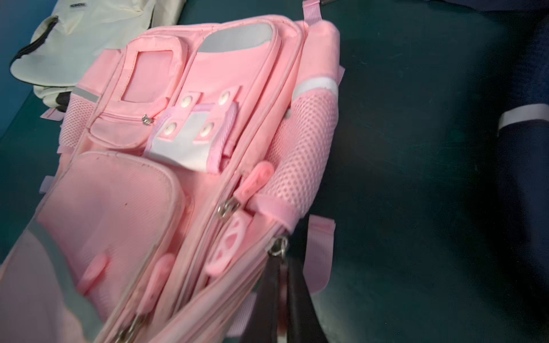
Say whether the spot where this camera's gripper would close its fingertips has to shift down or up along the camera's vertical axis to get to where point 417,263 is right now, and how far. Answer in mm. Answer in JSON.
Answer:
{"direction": "down", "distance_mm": 32}

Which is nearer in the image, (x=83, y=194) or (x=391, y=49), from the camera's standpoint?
(x=83, y=194)

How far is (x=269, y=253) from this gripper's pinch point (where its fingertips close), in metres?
0.01

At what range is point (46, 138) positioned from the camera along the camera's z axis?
1.168 feet

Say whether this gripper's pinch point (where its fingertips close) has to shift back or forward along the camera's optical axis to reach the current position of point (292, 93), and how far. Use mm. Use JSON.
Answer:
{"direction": "forward", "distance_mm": 45}

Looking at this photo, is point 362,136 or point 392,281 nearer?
point 392,281

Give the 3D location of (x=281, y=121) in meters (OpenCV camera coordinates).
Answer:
(0.006, -0.030, 0.144)

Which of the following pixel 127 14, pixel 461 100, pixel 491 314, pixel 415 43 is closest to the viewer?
pixel 491 314

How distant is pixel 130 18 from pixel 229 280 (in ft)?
1.73

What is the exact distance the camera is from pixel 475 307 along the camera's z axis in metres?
0.15

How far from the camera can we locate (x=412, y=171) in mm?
196

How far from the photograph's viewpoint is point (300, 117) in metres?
0.13

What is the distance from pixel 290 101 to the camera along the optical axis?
14.7 cm

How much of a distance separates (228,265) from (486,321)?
0.679 feet

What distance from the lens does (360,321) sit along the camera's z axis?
6.76 inches

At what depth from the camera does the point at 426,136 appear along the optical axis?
0.20 metres

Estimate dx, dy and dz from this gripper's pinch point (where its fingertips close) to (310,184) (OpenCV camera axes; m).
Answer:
(0.023, -0.039, 0.026)

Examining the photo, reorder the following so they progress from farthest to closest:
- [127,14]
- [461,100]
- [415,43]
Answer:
1. [127,14]
2. [415,43]
3. [461,100]

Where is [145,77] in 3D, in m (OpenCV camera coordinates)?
(-0.152, -0.097, 0.229)

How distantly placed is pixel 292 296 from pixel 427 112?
23.5 centimetres

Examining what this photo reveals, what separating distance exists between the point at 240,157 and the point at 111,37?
1.539 ft

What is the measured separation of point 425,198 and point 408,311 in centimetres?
9.5

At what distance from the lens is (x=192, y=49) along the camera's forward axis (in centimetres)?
21.2

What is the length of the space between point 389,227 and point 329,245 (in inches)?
2.48

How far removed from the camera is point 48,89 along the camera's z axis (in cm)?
38.3

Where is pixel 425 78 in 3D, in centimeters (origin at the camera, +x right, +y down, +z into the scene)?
(17.5, -9.3, 22.0)

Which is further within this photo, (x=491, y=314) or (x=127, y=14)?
(x=127, y=14)
